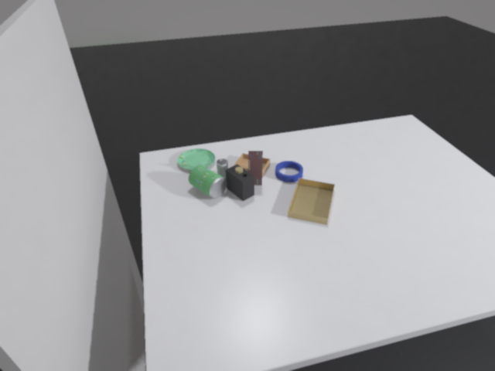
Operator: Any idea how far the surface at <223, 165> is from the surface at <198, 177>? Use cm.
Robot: 9.9
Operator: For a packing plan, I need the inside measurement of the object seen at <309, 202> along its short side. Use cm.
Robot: 11.4
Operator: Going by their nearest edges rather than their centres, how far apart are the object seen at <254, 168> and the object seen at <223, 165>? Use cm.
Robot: 7.0
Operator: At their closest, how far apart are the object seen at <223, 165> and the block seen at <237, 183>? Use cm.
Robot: 3.5
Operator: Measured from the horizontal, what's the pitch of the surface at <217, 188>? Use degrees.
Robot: 90
